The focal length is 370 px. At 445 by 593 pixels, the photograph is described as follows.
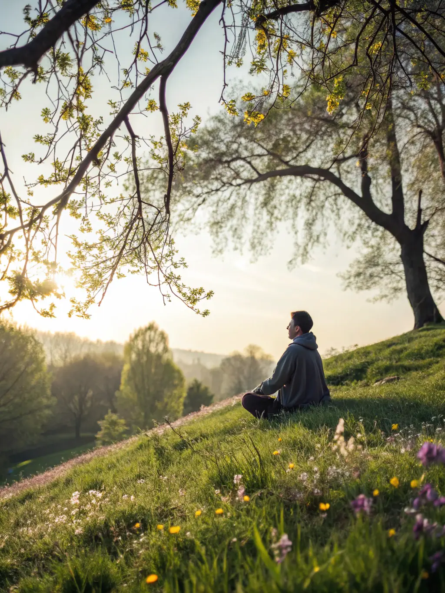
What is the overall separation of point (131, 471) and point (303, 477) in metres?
3.94

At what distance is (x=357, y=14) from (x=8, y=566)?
10.2 meters

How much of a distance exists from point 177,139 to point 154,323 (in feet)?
126

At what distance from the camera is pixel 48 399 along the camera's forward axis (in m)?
33.3

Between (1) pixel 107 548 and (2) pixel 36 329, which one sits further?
(2) pixel 36 329

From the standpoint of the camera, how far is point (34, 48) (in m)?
2.87

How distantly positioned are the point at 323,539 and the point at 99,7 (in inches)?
260

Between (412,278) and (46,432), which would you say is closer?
(412,278)

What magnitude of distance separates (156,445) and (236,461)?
11.9ft

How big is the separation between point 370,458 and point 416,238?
1606 cm

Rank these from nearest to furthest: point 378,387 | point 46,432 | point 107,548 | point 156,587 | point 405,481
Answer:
point 156,587, point 405,481, point 107,548, point 378,387, point 46,432

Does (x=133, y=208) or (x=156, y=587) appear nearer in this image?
(x=156, y=587)

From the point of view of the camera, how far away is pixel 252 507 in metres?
2.63

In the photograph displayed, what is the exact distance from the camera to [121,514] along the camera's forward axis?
3.63 m

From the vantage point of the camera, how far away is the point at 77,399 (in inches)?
1825

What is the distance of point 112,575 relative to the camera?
2516 mm

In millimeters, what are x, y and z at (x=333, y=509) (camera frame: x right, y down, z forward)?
(757, 1447, 2506)

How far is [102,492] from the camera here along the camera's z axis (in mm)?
4883

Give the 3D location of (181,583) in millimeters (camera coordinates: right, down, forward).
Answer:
(-236, 1666, 2143)

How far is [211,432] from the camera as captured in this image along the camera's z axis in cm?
699

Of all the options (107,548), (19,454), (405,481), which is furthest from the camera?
(19,454)

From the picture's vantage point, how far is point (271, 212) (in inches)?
711

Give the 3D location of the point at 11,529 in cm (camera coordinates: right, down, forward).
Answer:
(-285, 314, 498)
